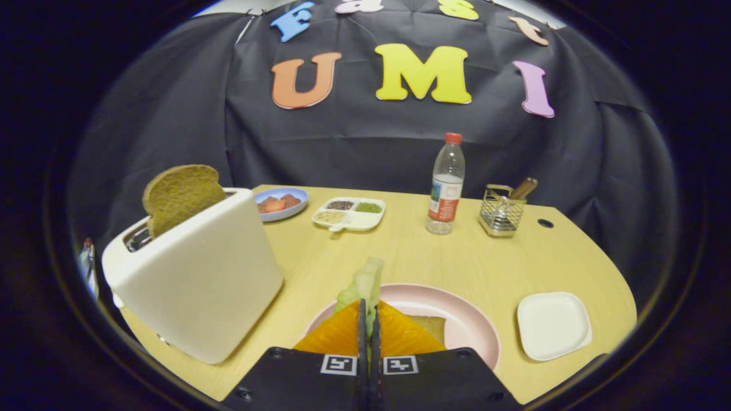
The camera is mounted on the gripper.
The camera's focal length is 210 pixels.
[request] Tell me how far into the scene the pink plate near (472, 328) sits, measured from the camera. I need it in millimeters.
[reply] About 168 mm.
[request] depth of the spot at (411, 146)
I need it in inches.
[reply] Maybe 27.8 in.
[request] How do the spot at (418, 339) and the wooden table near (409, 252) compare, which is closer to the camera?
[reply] The spot at (418, 339).
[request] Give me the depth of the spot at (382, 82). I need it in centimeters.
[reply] Roughly 64.0 cm from the viewpoint.
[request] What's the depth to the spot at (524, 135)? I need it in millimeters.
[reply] About 564 mm from the camera.
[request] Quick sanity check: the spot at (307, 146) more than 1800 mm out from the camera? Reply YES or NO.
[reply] NO.
